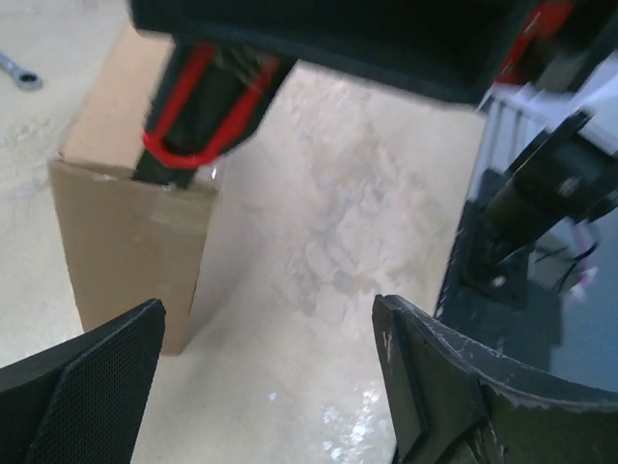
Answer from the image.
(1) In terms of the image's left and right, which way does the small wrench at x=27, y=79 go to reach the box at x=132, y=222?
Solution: right
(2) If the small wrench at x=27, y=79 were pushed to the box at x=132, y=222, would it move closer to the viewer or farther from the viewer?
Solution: closer
